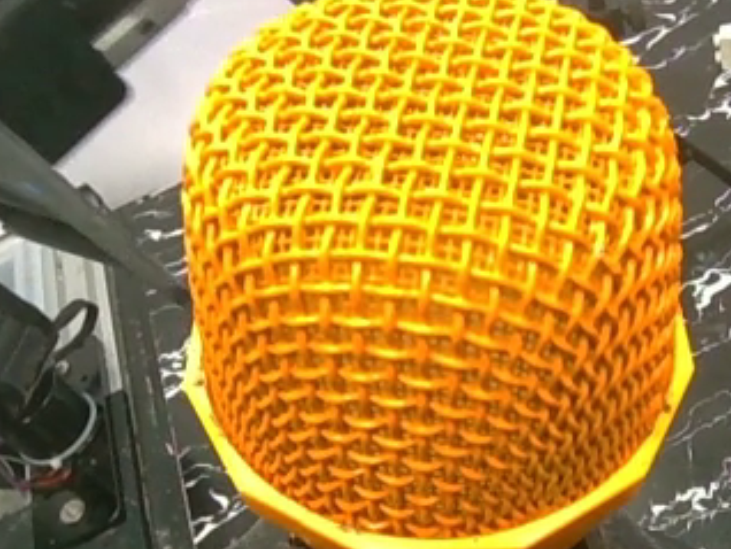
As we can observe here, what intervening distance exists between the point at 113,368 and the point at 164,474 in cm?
13.3

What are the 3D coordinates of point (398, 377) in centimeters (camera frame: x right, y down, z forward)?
(0.3, 0.8, 7.0)

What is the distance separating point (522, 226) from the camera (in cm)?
6.9

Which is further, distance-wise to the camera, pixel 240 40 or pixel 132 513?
pixel 240 40

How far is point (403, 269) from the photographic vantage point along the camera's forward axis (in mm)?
69

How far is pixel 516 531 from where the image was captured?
7.7cm

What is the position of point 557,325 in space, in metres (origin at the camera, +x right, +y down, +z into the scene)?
(0.015, 0.004, 0.070)

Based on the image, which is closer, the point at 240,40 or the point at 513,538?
the point at 513,538

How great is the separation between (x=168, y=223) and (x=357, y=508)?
80.2cm

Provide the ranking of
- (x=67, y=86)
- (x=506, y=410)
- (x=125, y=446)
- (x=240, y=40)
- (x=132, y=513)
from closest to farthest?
1. (x=506, y=410)
2. (x=67, y=86)
3. (x=132, y=513)
4. (x=125, y=446)
5. (x=240, y=40)

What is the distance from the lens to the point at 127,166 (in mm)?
936

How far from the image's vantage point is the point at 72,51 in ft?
0.95

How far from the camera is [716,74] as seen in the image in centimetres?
72.2

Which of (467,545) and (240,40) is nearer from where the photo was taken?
(467,545)

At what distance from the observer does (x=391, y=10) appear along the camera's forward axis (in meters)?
0.08

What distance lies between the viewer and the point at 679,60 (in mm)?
749

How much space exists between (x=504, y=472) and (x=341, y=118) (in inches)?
1.28

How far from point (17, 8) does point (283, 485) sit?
23.1 cm

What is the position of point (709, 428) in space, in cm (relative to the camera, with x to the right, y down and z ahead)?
(20.7, 9.2, 51.9)

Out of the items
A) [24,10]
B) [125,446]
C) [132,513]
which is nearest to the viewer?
[24,10]

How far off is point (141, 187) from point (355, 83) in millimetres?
904

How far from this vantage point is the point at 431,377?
0.230 feet
